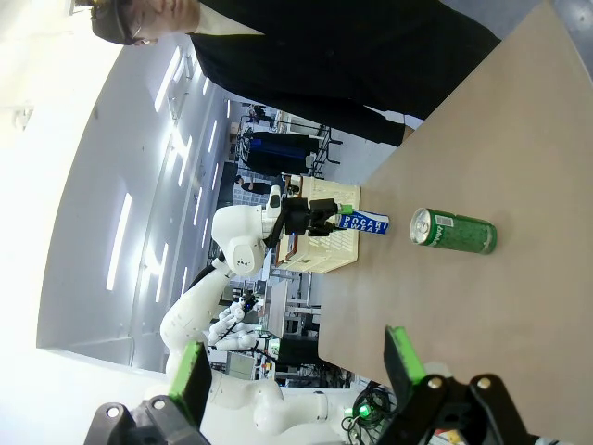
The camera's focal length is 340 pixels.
**Question:** Tell me the distance from the viewpoint to the spot at pixel (498, 296).
A: 0.43 metres B: 0.05 metres C: 0.10 metres D: 0.21 metres
**Answer:** A

**Question:** which is deeper the spot at pixel (131, 315) or the spot at pixel (47, 197)
A: the spot at pixel (47, 197) B: the spot at pixel (131, 315)
**Answer:** B

**Question:** Check if the spot at pixel (105, 168) is closer to camera than the spot at pixel (61, 138).
A: Yes B: No
**Answer:** B

